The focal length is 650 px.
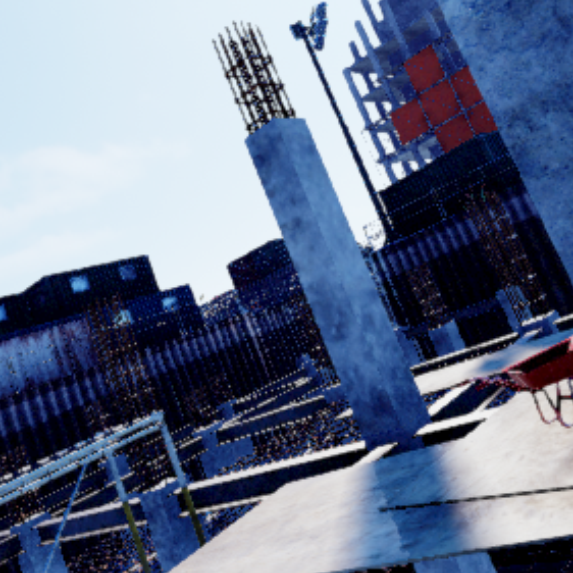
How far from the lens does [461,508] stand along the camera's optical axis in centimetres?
489

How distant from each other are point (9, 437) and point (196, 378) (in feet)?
27.4

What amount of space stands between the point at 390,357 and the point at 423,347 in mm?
20455

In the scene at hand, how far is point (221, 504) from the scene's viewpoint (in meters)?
10.6

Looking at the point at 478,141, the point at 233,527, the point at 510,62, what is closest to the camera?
the point at 510,62

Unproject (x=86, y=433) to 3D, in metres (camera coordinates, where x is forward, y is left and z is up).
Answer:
(26.48, 7.48, -5.29)

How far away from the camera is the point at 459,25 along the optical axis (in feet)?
4.01

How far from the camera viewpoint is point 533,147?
1189 millimetres

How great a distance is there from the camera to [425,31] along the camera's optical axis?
69.9 m

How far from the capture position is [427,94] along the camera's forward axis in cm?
6509

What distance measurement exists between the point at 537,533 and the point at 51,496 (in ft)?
62.0

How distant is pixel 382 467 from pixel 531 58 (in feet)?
20.4

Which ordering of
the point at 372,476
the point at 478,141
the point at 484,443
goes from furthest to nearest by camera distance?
the point at 478,141
the point at 372,476
the point at 484,443

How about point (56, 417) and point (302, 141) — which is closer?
point (302, 141)

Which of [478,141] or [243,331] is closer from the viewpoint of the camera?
[478,141]

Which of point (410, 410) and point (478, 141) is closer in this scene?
point (410, 410)

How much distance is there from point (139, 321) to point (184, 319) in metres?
2.59

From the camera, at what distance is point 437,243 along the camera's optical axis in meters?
26.4

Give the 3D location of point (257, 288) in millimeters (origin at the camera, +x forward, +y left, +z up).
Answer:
(50069, 2010, 214)

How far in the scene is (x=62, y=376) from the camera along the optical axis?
2906 cm

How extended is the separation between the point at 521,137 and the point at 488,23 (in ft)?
0.76

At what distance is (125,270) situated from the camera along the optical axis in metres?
35.7

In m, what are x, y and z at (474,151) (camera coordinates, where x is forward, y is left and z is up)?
(25.44, -7.63, 5.53)
